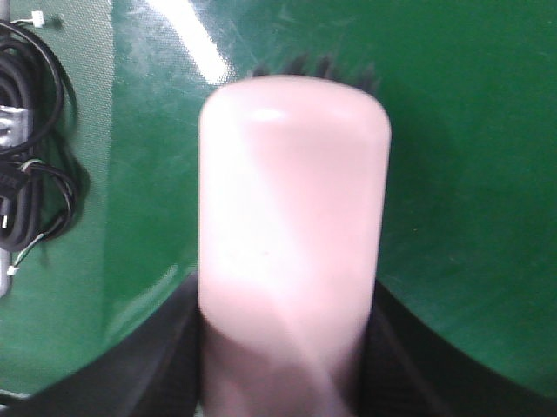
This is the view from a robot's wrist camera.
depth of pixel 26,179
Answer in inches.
8.3
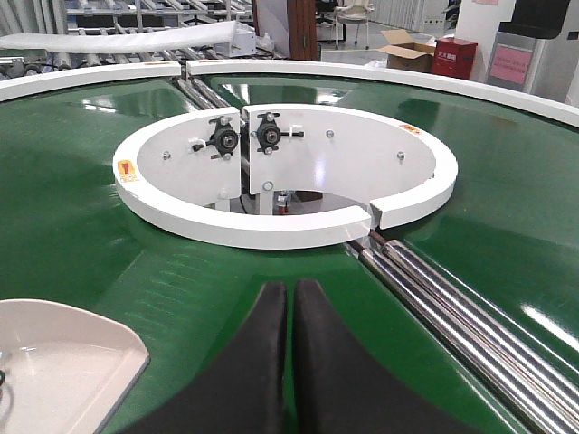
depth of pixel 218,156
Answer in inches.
42.0
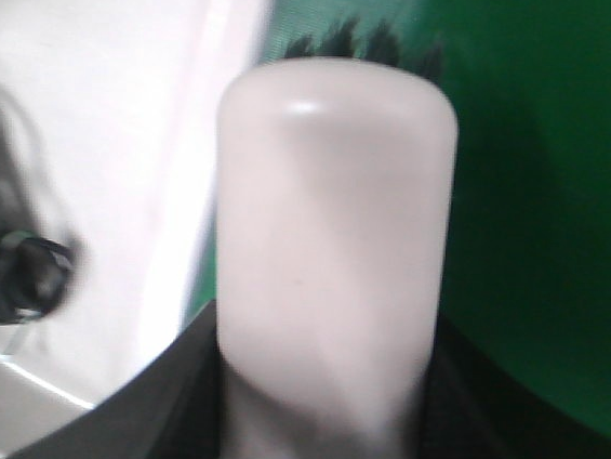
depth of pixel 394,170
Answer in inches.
3.4
